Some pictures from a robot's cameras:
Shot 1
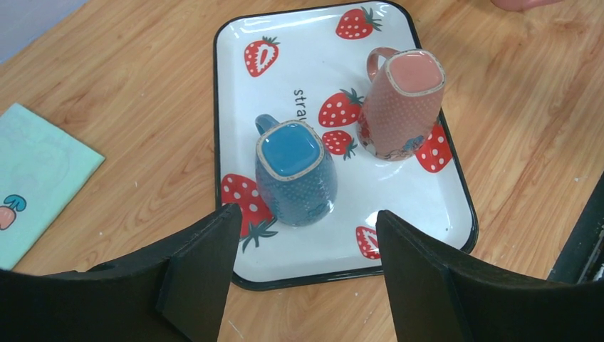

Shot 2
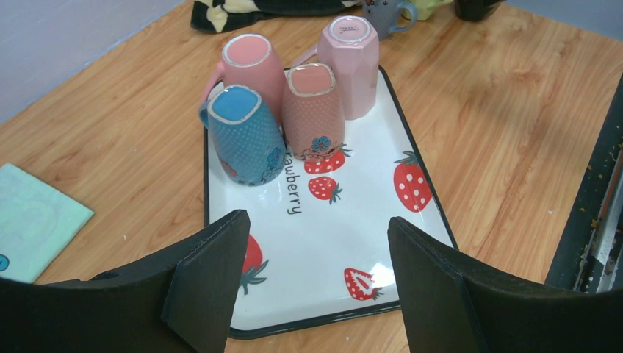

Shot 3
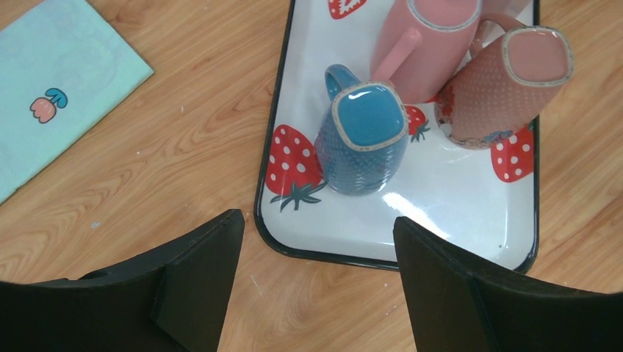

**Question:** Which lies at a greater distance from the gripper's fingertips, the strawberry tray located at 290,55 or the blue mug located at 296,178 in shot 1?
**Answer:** strawberry tray

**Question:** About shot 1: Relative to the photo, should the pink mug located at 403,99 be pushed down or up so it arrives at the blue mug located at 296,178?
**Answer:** down

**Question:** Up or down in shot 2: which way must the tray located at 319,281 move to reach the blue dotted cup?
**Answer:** up

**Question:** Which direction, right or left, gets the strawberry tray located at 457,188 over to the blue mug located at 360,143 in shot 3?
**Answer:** left

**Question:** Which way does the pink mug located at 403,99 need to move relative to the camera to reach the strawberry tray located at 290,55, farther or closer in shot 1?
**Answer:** farther

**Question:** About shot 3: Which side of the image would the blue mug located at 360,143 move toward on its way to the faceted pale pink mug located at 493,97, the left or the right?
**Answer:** right

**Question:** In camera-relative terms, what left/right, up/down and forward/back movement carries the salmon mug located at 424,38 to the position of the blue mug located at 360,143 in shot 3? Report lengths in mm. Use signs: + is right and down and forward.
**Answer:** -54, 84, -26

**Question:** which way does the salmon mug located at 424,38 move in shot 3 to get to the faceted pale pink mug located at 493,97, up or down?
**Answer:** down

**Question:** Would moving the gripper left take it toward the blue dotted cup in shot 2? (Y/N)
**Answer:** Y

